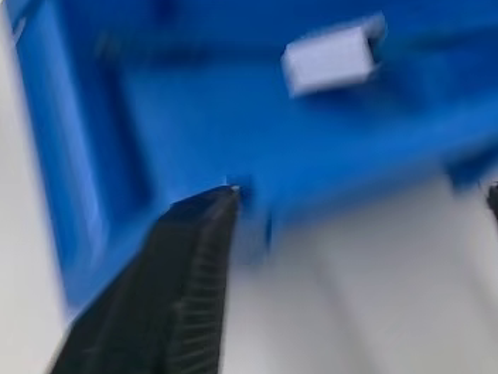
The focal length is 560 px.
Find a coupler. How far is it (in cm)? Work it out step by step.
Position in the image: (334, 55)
Edges: (284, 70), (370, 48)
Span in pixels = √((370 - 284)² + (70 - 48)²) = 89 px
Actual span ≈ 3.5 cm
Distance from the camera = focal length × actual span / span in pixels = 560 × 3.5 / 89 = 22.0 cm
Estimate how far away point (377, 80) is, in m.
0.230
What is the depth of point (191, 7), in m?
0.207
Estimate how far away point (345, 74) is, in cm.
21.1
